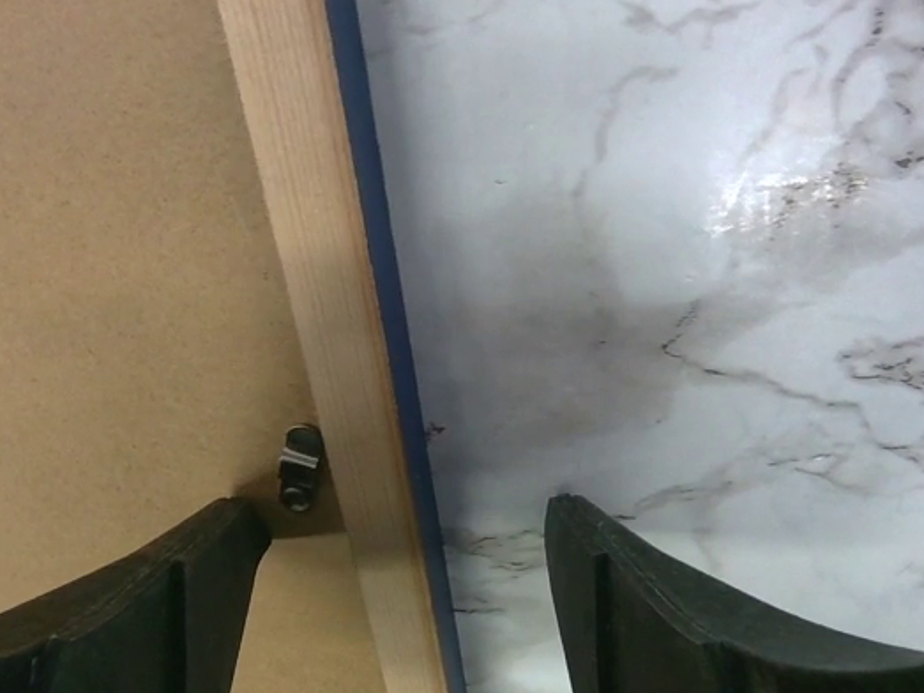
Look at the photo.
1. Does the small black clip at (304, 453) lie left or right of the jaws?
left
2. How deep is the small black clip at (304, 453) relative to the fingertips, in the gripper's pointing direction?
7mm
